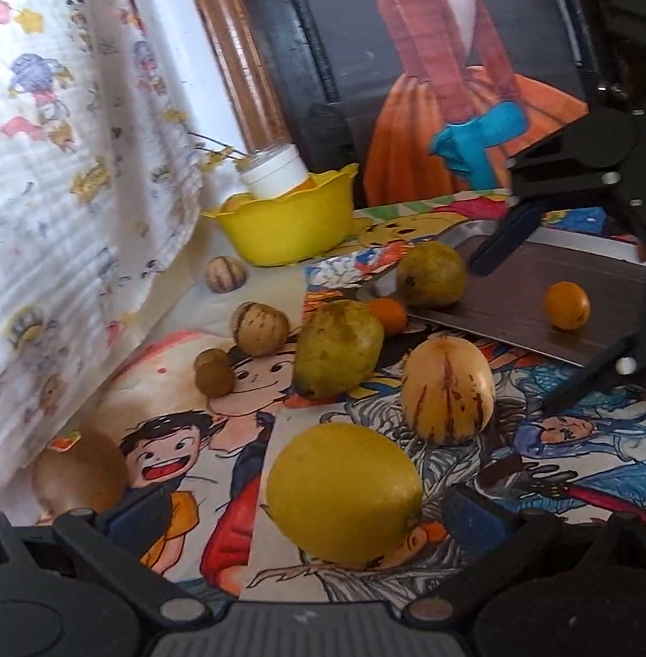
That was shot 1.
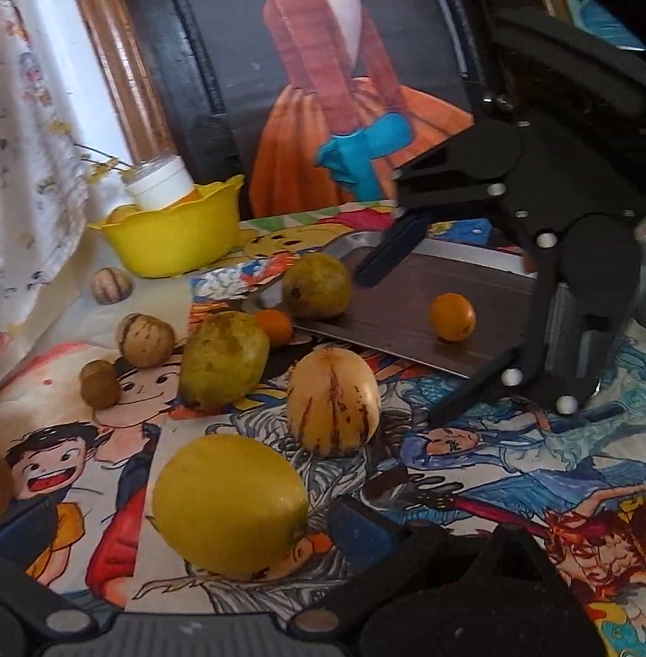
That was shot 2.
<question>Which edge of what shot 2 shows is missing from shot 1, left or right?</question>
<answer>right</answer>
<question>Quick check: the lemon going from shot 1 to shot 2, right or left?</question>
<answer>left</answer>
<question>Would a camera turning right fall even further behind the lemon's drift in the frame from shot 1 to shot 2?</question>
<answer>yes</answer>
